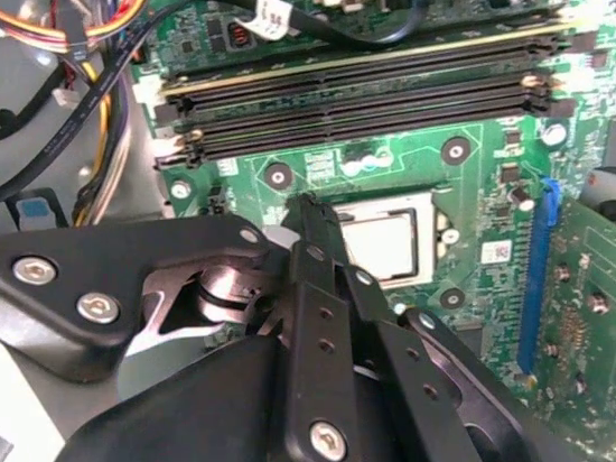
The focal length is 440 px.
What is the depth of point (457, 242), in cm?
20.7
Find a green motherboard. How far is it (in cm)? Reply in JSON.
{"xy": [507, 95], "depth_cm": 16.9}
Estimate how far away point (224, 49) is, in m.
0.168
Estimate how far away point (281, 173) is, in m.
0.193
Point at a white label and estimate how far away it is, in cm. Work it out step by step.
Location: (497, 250)
Endpoints: (482, 252), (511, 252)
Size in the image = 511 − 482 = 29 px
Actual size ≈ 1.4 cm
Distance from the camera = focal length × actual size / size in the image = 440 × 1.4 / 29 = 21.2 cm
